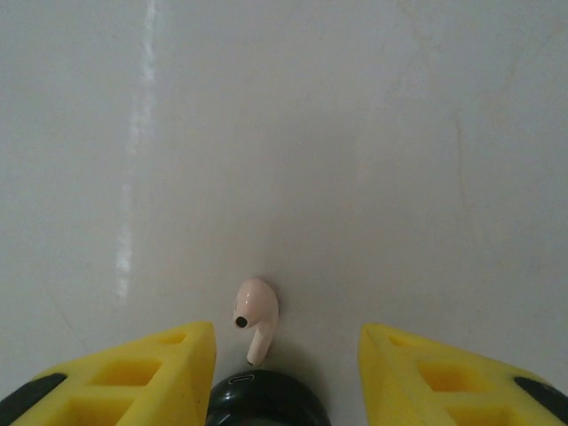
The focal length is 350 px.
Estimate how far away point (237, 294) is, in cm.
12.2
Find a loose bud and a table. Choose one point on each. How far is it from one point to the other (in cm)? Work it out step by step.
Loose bud: pixel (256, 321), depth ≈ 11.1 cm
Table: pixel (293, 133), depth ≈ 11.1 cm
Offset across the image ≈ 6.1 cm
Depth offset = 11.1 - 11.1 = 0.0 cm
Distance = √(offset across the image² + depth offset²) = √(6.1² + 0.0²) = 6.1 cm
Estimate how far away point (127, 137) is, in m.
0.116
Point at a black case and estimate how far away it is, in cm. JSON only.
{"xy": [266, 401], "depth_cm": 11.0}
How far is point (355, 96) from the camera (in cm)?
10.7
